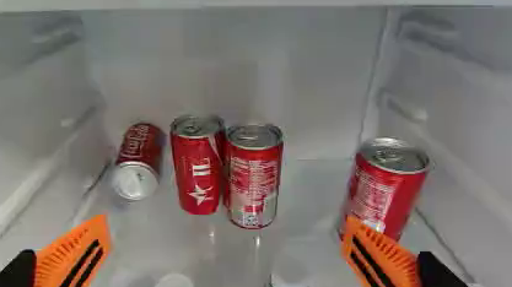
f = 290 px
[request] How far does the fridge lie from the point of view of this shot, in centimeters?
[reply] 27.7cm
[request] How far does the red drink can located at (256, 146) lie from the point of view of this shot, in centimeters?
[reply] 26.5cm
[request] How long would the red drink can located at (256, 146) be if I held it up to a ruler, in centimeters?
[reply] 10.7cm
